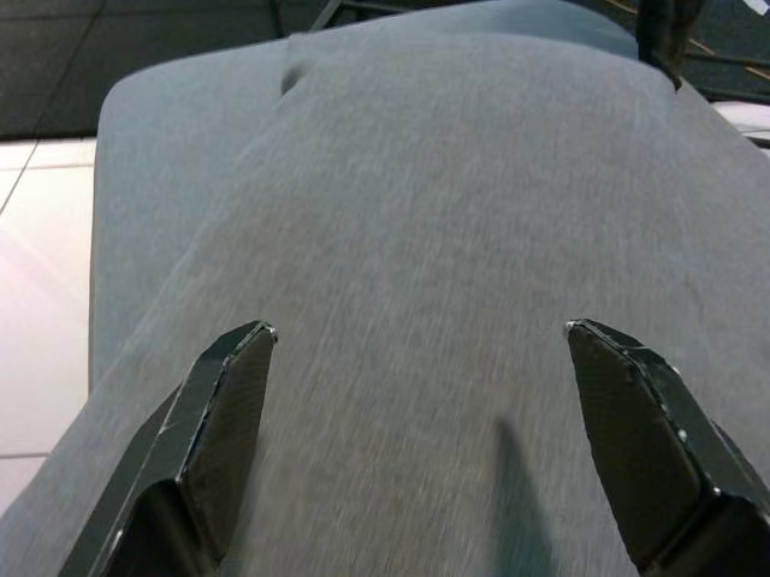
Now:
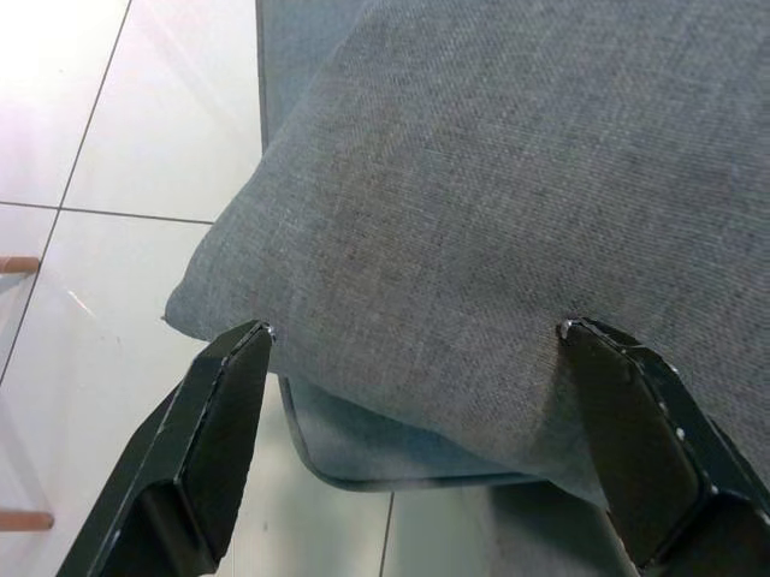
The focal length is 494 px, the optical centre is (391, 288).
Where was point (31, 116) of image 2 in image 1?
out of view
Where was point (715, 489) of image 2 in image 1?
on the gripper
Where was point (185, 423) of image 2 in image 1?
on the gripper
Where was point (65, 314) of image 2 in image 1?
out of view
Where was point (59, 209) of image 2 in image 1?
out of view
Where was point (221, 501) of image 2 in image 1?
on the gripper
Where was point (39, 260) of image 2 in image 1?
out of view
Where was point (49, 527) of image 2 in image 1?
out of view
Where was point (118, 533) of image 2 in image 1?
on the gripper
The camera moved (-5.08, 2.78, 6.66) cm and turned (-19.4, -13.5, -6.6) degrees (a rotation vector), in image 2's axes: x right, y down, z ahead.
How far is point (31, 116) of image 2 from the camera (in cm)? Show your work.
Same point in image 1: out of view, so can't triangulate
Depth by eye ≈ 76.3 cm
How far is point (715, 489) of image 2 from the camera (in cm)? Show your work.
Same point in image 1: it moves with the camera, so can't triangulate
Depth by eye ≈ 6.5 cm
